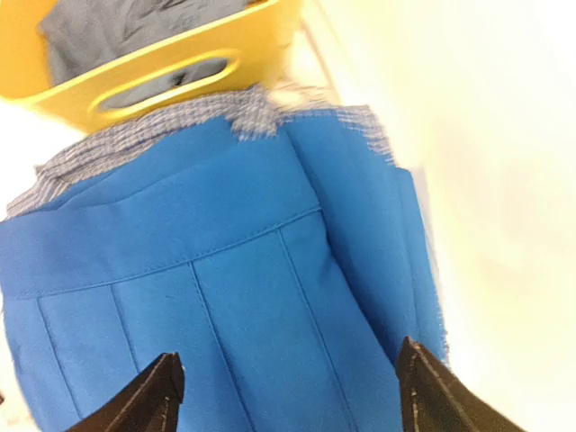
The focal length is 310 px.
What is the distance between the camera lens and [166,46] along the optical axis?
118 mm

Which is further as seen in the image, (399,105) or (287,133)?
(399,105)

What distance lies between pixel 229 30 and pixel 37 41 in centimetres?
17.9

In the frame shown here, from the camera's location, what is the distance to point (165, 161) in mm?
175

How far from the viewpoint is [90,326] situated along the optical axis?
160 millimetres

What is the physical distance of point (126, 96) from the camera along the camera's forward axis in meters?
0.149

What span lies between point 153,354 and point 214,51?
16.9 cm

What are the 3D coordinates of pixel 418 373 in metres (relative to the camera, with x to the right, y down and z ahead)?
(0.041, 0.047, 0.076)

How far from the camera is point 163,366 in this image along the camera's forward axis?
0.081 m

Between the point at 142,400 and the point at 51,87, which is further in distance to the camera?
the point at 51,87

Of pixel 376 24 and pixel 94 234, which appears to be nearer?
pixel 94 234

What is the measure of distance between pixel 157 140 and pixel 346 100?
14.8 centimetres

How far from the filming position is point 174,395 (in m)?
0.083

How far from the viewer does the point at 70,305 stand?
0.161 meters

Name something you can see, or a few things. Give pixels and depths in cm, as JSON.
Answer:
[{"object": "checked shirt", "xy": [136, 145], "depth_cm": 17.0}]

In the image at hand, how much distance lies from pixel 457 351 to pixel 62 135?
0.396m

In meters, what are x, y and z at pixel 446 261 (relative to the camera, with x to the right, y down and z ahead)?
(0.135, 0.039, 0.225)

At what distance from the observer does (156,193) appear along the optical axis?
173 mm
